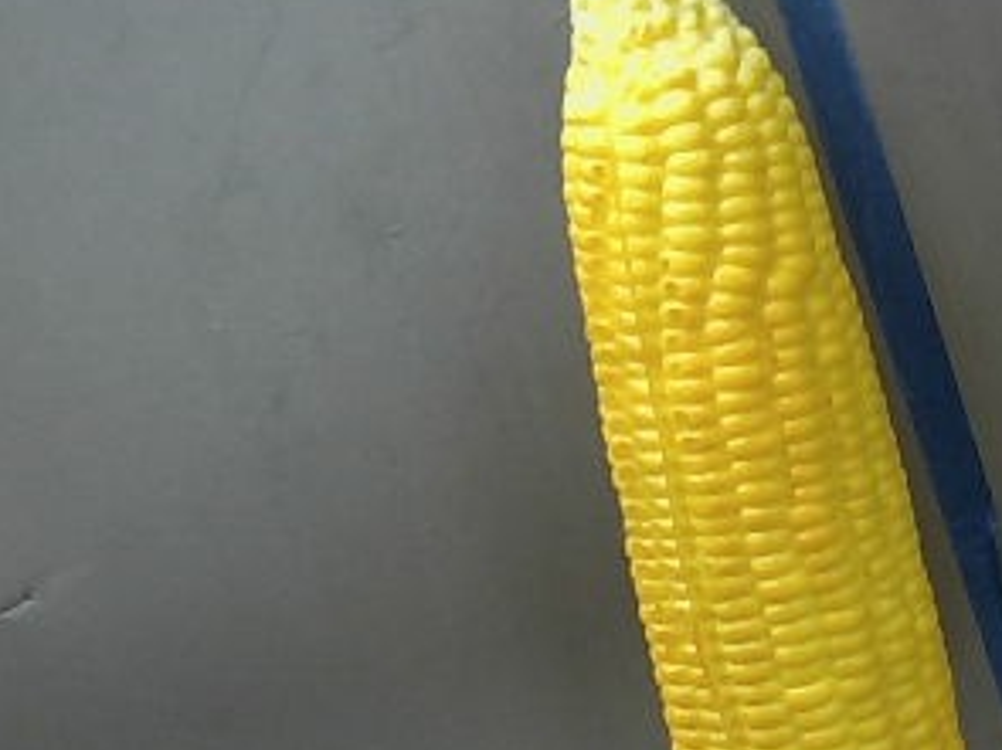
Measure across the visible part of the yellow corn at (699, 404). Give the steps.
Real size ≈ 4.7 cm
Endpoints: (602, 426), (874, 365)
Size in the image = √((874 - 602)² + (426 - 365)²) = 279 px
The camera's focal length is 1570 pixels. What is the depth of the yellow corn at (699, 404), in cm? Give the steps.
Distance from the camera = focal length · real size / size in the image = 1570 · 4.7 / 279 = 26.4 cm
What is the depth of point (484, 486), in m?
0.309
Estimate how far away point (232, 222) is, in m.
0.303
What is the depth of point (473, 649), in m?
0.317
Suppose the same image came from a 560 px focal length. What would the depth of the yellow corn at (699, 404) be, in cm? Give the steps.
Distance from the camera = focal length · real size / size in the image = 560 · 4.7 / 279 = 9.4 cm
